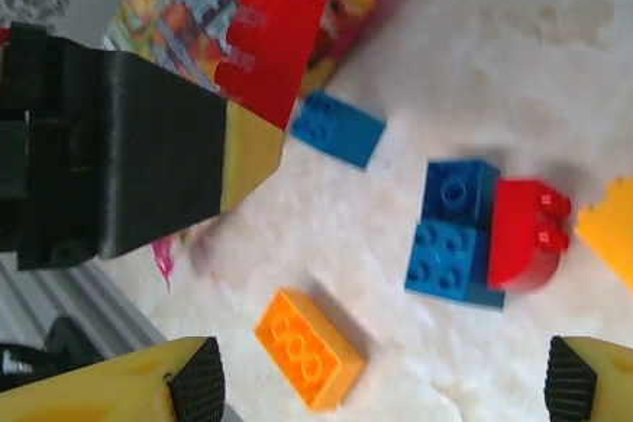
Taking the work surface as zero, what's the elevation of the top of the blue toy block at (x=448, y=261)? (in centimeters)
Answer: ~4.2 cm
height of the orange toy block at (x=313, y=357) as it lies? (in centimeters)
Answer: ~2.4 cm
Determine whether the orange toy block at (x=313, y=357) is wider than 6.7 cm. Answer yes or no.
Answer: no
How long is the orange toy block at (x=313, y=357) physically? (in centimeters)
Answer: ~6.7 cm
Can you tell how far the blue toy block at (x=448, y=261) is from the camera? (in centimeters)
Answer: ~24.6 cm
